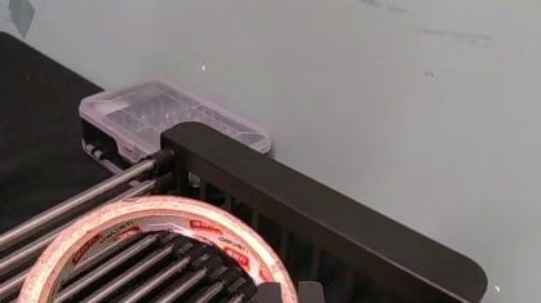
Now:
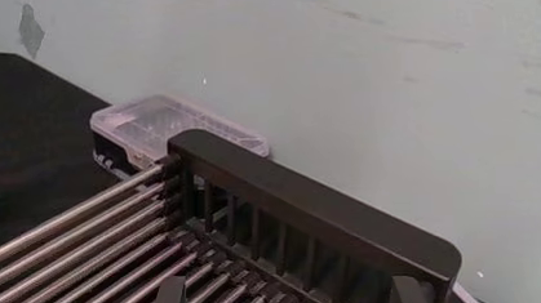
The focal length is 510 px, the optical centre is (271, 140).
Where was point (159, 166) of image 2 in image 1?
[151, 162]
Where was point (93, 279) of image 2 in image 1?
[76, 284]
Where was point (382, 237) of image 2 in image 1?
[398, 252]
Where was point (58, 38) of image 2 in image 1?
[49, 16]
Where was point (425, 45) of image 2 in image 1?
[449, 37]
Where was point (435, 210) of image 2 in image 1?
[451, 218]
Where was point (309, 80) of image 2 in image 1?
[317, 71]
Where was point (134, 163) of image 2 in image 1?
[125, 155]
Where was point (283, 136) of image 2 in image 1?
[286, 130]
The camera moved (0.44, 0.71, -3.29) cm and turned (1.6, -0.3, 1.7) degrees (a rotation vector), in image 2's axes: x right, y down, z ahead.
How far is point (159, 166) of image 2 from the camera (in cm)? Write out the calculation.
In image 1: (151, 162)
Lens distortion: small
With the camera's turn undone = (151, 162) rotated by (-1.6, 0.3, -1.7) degrees = (155, 180)
Shift in y = 180 - 166 = 14 px
Pixels from centre = 180 - 140 = 40 px
Depth = (focal length * move down - pixels from centre * move ahead) / shift = (510 * 0.71 - 40 * (-3.29)) / 14 = (362.1 - (-131.6)) / 14 = 493.7 / 14 = 35.3 cm
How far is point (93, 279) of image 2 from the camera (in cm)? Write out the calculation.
In image 1: (76, 284)
Lens distortion: small
With the camera's turn undone = (76, 284) rotated by (-1.6, 0.3, -1.7) degrees = (82, 305)
Shift in y = 305 - 279 = 26 px
Pixels from centre = 305 - 140 = 165 px
Depth = (focal length * move down - pixels from centre * move ahead) / shift = (510 * 0.71 - 165 * (-3.29)) / 26 = (362.1 - (-542.85)) / 26 = 904.95 / 26 = 34.8 cm
